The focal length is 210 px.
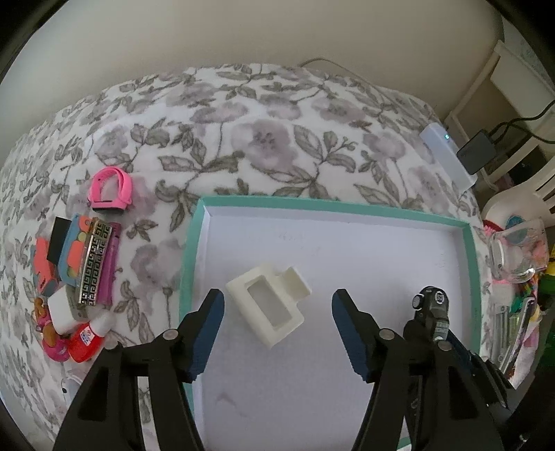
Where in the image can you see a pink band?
[109,192]

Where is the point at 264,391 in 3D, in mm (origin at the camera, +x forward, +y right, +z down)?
(140, -10, 124)

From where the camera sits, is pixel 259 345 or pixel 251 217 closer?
pixel 259 345

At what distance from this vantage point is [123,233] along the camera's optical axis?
174 millimetres

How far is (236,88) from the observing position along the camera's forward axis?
25.0cm

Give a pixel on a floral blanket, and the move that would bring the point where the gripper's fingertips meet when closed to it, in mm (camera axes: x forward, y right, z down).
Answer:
[242, 139], offset (86, -37, -144)

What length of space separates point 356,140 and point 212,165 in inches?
6.86

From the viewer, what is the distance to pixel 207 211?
174 millimetres

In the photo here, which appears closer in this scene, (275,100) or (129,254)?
(129,254)

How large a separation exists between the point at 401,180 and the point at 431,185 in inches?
2.29

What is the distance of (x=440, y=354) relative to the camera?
5.5 centimetres

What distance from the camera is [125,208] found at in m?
0.181

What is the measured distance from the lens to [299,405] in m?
0.138

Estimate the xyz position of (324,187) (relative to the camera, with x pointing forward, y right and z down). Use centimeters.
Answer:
(20.6, 4.8, -5.1)

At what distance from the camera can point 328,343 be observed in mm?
157

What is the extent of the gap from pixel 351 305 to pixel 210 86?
13.13 inches

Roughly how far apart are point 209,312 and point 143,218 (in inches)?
5.67

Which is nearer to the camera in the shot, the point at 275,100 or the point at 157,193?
the point at 157,193

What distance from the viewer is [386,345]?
0.221 ft
